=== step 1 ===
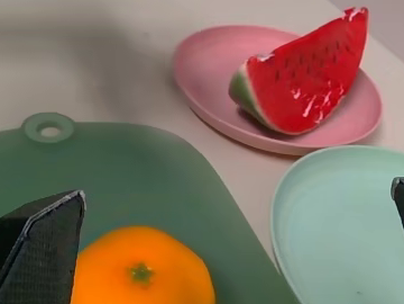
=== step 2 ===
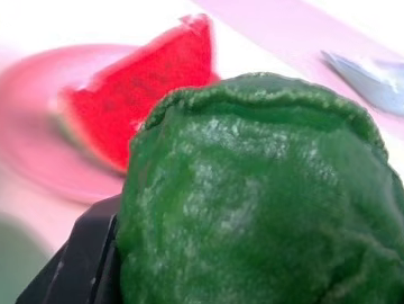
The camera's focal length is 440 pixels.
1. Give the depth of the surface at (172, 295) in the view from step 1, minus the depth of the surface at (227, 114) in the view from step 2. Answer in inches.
4.4 inches
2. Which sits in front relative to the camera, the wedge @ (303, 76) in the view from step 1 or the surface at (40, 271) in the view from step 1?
The surface at (40, 271) in the view from step 1
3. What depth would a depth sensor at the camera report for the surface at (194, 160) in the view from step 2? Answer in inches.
~2.6 inches
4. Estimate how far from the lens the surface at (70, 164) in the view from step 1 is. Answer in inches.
~12.0 inches
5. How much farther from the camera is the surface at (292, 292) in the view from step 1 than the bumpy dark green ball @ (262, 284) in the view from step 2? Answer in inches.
7.6 inches
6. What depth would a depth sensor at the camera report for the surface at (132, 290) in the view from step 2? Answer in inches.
~2.5 inches
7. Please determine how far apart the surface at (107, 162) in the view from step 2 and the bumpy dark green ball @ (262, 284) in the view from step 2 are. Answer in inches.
~10.1 inches
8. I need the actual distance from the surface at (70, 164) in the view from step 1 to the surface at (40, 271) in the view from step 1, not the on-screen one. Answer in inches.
~9.4 inches
